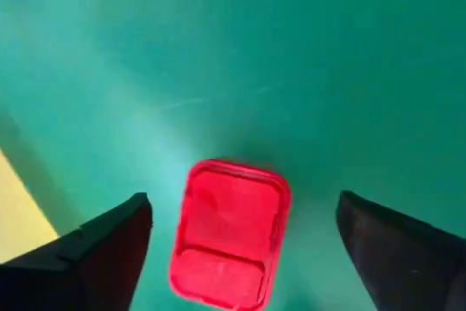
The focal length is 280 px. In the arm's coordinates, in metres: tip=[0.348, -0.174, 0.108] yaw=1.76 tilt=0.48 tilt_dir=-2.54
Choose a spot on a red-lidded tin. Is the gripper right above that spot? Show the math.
Red-lidded tin: at (229, 233)
Going straight down, the gripper lands at: (248, 204)
Error right in the image ≈ -0.008 m
Error up in the image ≈ -0.013 m
Image right, in the arm's axes = (cos(yaw), sin(yaw)) = (cos(1.76), sin(1.76)) = (-0.188, 0.982)
Image up, in the arm's axes = (-sin(yaw), cos(yaw)) = (-0.982, -0.188)
Move = error right × image right + error up × image up = -0.008 × (-0.188, 0.982) + (-0.013) × (-0.982, -0.188) = (0.014, -0.005) m
Goal = tip + move = (0.348, -0.174) + (0.014, -0.005) = (0.362, -0.179) m
Length of the move = √(0.014² + (-0.005)²) = 0.015 m
Lined up (within 0.02 m)? 0.015 < 0.02, so yes
